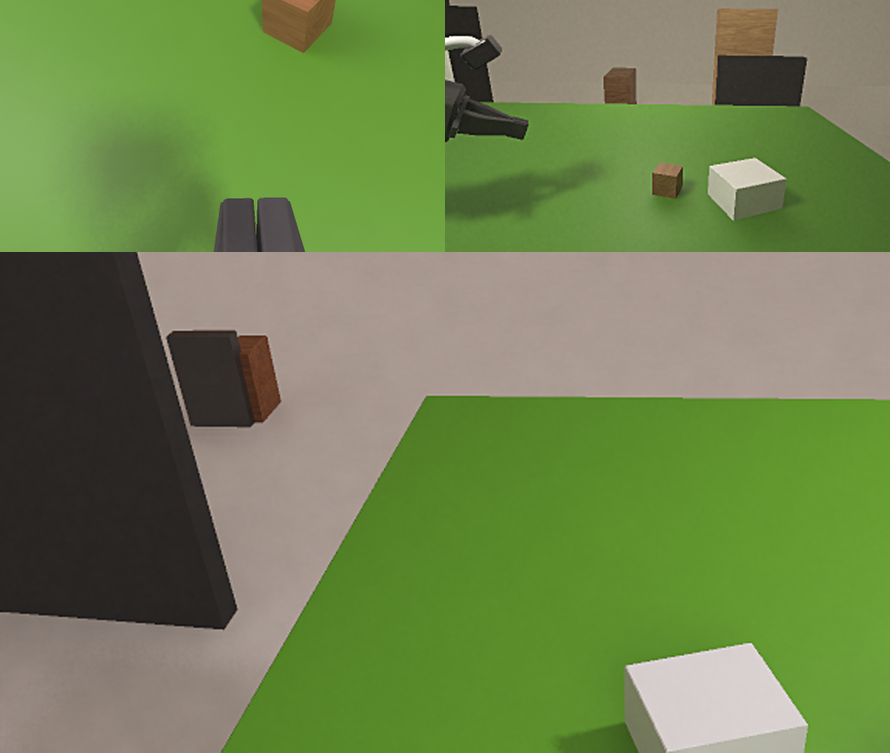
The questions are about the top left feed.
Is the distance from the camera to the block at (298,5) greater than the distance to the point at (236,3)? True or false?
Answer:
False
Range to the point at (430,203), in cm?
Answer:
About 21.2 cm
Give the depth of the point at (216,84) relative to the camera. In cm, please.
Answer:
About 28.0 cm
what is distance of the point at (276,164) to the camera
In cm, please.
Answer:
About 23.9 cm
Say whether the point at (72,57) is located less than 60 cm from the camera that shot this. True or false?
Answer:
True
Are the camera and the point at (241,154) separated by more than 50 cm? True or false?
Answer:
False
